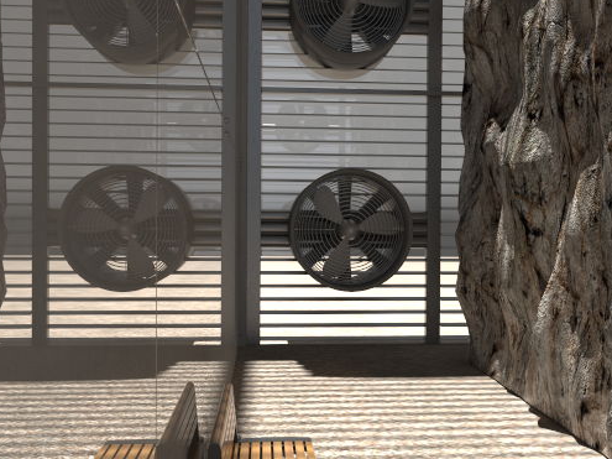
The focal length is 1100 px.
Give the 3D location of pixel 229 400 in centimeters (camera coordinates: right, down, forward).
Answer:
(-41, 92, 595)

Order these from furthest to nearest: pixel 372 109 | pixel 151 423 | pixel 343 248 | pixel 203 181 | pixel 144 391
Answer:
pixel 372 109 > pixel 343 248 > pixel 203 181 > pixel 151 423 > pixel 144 391

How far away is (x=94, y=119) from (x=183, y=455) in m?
2.61

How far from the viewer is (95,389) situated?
2116mm

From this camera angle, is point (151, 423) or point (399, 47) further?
point (399, 47)

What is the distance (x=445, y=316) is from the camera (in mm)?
15774

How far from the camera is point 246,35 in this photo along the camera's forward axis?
1540cm

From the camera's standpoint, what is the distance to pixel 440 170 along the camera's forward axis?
1562 cm

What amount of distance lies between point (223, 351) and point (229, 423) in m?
3.14

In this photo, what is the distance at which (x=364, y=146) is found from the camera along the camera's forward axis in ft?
51.6

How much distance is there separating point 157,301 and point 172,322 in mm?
555

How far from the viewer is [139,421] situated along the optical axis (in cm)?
285

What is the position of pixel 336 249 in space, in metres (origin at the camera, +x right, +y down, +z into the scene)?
(0.42, 0.27, 14.73)

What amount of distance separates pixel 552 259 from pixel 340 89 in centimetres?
639

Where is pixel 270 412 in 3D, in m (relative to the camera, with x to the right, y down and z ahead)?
(-0.32, 1.67, 10.05)

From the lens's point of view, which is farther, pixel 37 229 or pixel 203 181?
pixel 203 181

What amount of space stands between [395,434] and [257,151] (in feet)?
23.8

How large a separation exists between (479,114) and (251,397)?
4803 millimetres

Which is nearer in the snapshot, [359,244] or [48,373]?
[48,373]

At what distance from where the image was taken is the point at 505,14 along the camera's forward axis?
11.5 metres

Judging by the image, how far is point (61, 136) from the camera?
5.74ft

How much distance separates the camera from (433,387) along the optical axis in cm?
1148

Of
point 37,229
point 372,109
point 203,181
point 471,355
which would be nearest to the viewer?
point 37,229
